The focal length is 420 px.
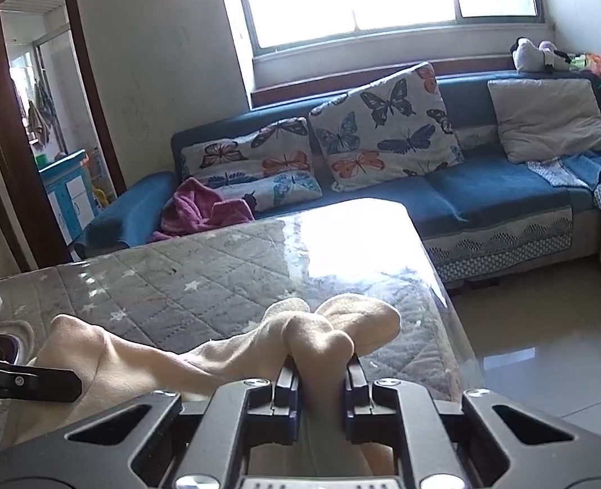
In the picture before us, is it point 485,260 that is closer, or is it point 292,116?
point 485,260

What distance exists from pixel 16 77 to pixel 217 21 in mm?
2509

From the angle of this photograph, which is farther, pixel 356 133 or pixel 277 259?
pixel 356 133

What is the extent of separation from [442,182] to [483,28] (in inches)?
60.95

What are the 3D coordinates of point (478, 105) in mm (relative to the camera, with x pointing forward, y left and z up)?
(1839, -863, 689)

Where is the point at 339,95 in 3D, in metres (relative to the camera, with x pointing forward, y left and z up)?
(2.023, -0.193, 0.756)

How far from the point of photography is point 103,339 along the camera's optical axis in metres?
0.230

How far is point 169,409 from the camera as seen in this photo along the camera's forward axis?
81 millimetres

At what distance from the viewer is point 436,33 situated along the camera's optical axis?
239.3 centimetres

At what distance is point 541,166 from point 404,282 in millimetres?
1517

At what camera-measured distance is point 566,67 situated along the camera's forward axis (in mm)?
1771

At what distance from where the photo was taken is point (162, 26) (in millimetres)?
1876

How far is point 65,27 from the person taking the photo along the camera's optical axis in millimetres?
3478

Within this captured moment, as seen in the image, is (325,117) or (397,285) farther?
(325,117)

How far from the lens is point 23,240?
2.380 m

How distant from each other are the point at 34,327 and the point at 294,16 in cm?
264.0

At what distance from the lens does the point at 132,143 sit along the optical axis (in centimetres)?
212.6

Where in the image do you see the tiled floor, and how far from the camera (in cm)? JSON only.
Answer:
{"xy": [573, 351], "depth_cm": 105.7}

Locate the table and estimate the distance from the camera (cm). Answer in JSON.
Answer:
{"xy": [218, 278], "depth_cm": 50.8}

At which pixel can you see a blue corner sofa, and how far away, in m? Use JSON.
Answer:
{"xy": [488, 188], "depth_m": 1.452}

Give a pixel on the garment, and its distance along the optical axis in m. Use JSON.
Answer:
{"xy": [320, 335], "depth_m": 0.121}
